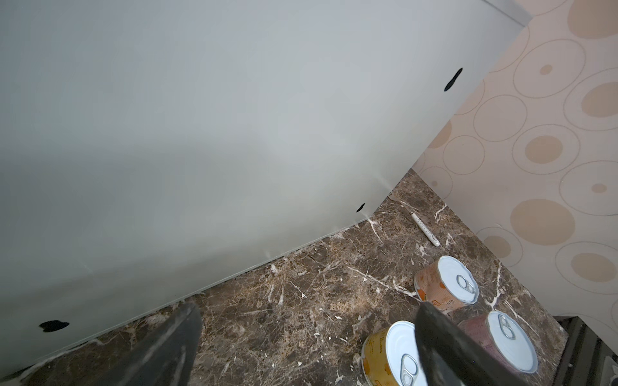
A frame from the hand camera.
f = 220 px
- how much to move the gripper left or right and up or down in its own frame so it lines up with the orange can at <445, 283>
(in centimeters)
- 22.5 cm to the right and 18.9 cm down
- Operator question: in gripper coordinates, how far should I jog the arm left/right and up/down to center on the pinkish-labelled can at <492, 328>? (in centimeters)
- 27.9 cm to the right and 22.6 cm down
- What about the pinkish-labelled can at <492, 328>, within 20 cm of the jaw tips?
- No
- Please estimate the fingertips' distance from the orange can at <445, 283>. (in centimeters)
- 34.7 cm
